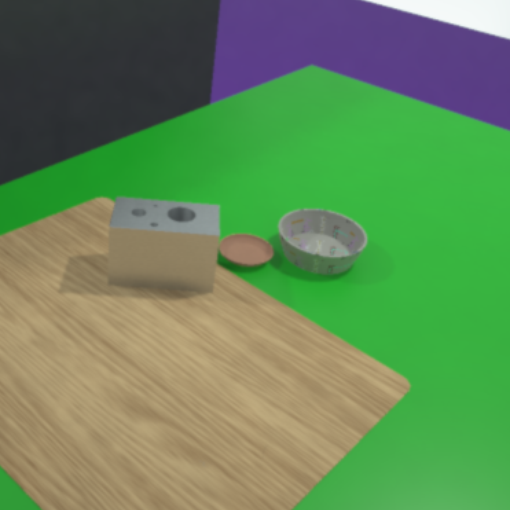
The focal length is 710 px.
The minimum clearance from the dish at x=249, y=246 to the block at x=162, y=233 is 0.9 cm.
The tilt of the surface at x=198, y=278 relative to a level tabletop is 90°.
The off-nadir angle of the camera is 56°.
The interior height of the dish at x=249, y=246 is 0.8 cm.
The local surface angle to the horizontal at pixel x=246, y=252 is 0°.
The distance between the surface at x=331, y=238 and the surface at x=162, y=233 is 24.1 cm.
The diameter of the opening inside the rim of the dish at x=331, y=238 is 9.6 cm.
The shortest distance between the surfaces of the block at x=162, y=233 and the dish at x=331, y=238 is 7.6 cm.
